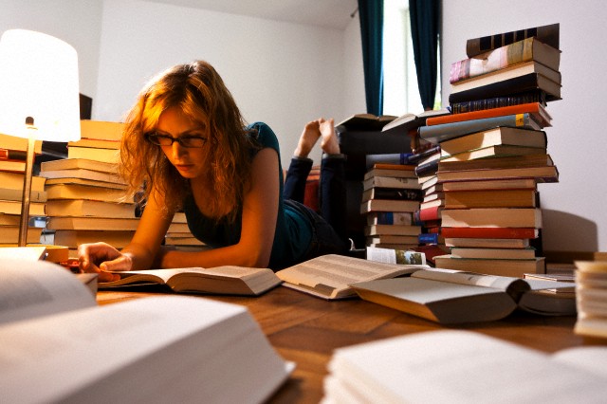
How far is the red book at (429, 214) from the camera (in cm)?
171.1
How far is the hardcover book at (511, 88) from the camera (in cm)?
118.7
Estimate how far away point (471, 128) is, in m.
1.19
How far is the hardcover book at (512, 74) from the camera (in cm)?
119.0
